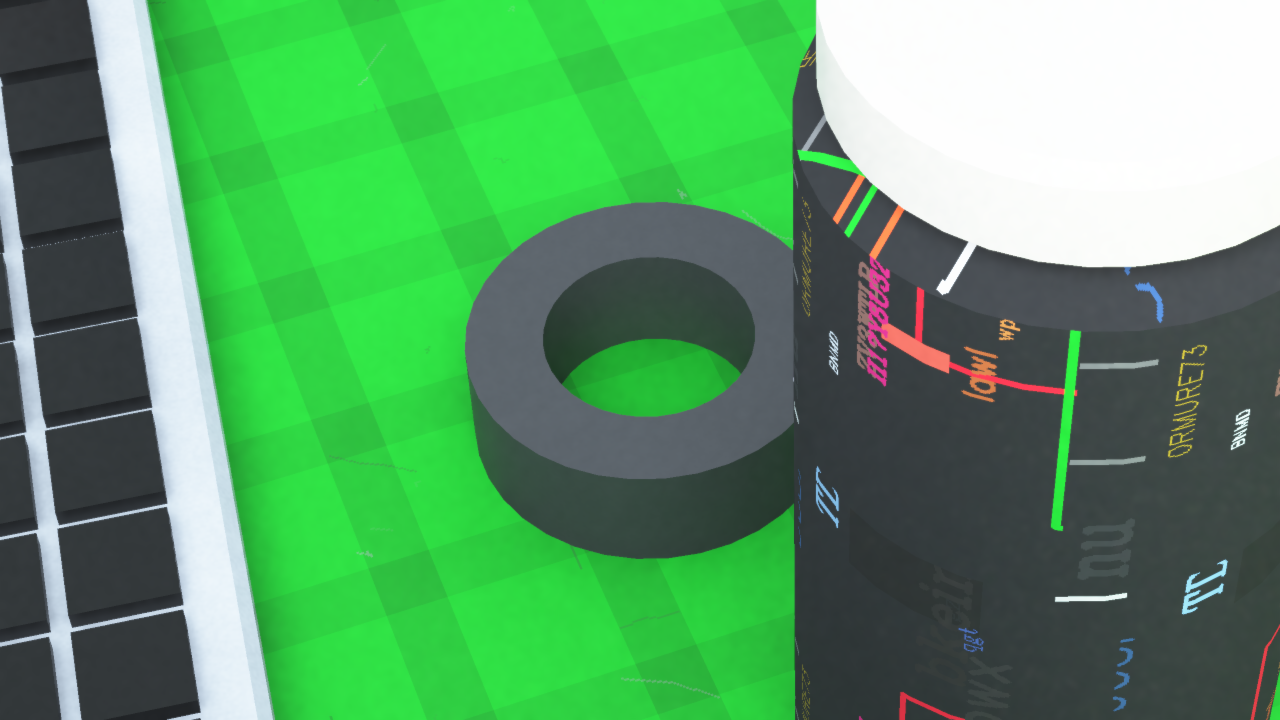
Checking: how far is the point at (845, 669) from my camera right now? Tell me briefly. Somewhere near 0.379 metres.
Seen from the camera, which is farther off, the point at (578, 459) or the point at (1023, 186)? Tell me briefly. The point at (578, 459).
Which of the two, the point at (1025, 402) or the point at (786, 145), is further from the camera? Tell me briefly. It would be the point at (786, 145).
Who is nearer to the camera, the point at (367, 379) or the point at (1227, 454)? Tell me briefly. The point at (1227, 454) sits closer.
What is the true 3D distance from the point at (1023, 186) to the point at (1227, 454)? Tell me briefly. I'd say 0.048 metres.
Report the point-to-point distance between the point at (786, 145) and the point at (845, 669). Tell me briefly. Somewhere around 0.150 metres.
